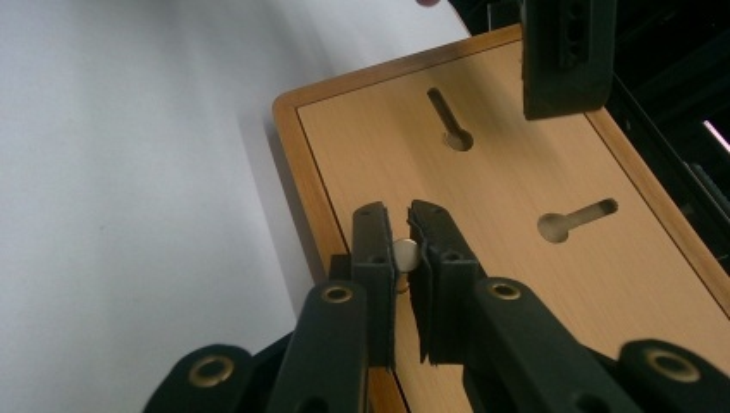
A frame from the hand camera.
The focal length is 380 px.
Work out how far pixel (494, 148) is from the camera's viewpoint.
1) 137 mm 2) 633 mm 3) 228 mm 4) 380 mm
1)

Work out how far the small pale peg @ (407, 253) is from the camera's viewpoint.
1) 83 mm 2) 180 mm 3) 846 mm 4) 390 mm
1)

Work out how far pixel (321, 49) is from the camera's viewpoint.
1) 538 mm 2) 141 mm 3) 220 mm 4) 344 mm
3)

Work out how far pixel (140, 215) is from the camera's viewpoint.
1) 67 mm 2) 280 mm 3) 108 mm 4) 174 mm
3)

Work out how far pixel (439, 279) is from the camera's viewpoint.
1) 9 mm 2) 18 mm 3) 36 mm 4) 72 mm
4)

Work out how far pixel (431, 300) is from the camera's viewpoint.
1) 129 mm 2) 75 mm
2)

